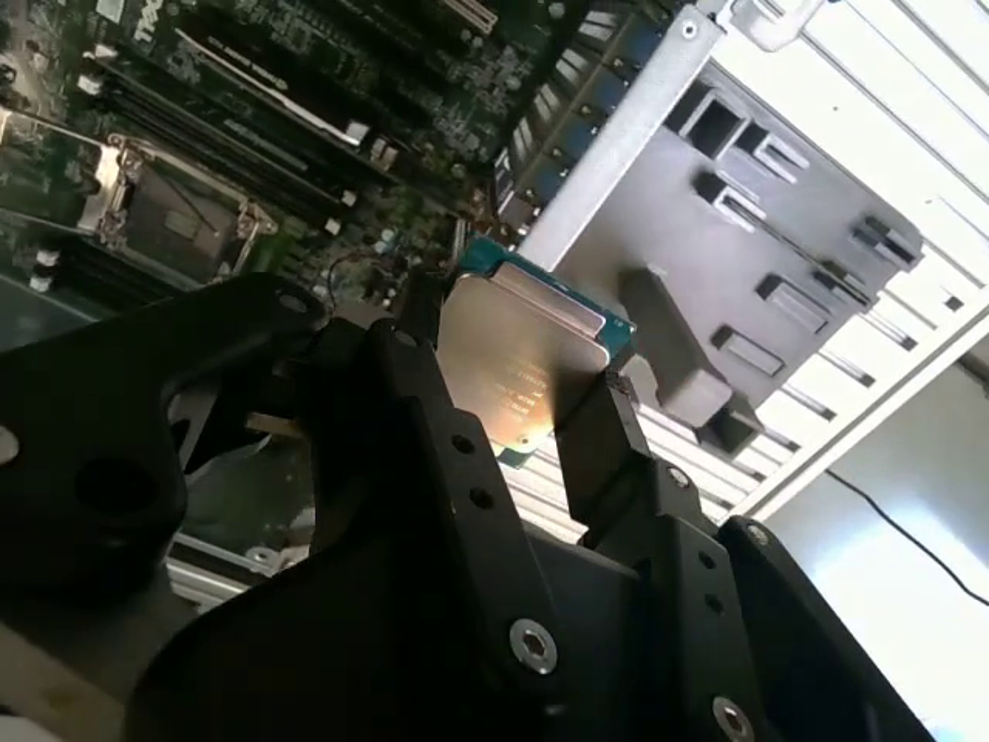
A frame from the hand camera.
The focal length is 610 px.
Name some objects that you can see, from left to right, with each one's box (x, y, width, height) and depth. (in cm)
- green motherboard: [0, 0, 664, 306]; 35.7 cm
- black RAM slot: [57, 238, 125, 74]; 39.6 cm
- black RAM slot: [111, 91, 237, 125]; 36.0 cm
- black RAM slot: [179, 6, 204, 141]; 33.7 cm

